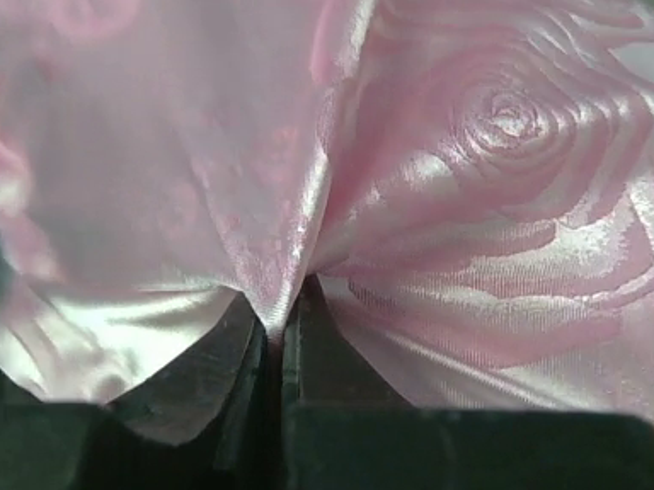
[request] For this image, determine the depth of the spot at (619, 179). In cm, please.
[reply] Approx. 29.8 cm.
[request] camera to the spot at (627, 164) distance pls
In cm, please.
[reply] Approx. 29.9 cm.
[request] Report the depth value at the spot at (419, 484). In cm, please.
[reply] Approx. 3.2 cm.
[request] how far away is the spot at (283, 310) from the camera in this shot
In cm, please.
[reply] Approx. 11.5 cm.
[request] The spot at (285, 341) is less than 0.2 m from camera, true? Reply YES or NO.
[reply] YES.
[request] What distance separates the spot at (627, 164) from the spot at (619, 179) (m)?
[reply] Approx. 0.008 m.
